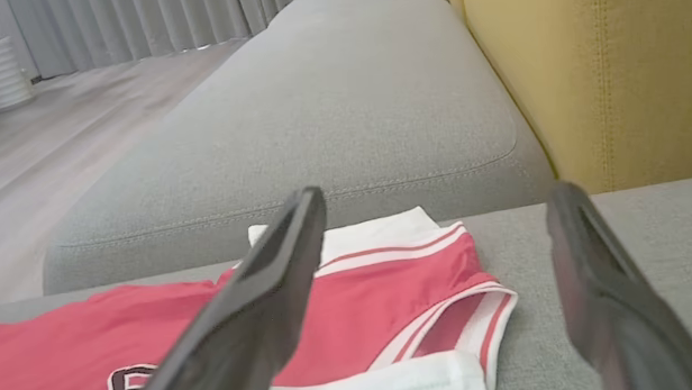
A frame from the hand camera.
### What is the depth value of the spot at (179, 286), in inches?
~14.9 inches

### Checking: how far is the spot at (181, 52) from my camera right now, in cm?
~390.5 centimeters

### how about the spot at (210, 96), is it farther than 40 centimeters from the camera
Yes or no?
yes

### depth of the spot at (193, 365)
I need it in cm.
~7.3 centimeters

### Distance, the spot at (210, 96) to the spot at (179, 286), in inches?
~23.1 inches

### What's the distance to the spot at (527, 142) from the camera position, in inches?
~22.9 inches

